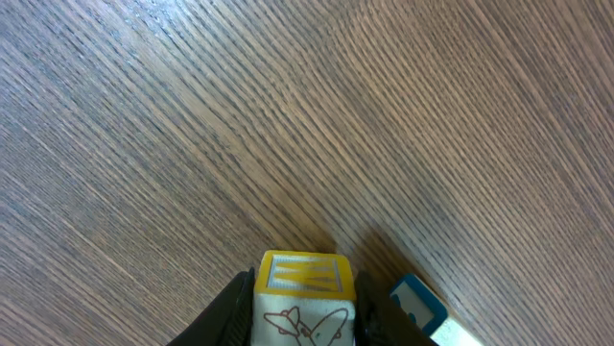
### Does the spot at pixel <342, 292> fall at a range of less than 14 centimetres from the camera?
Yes

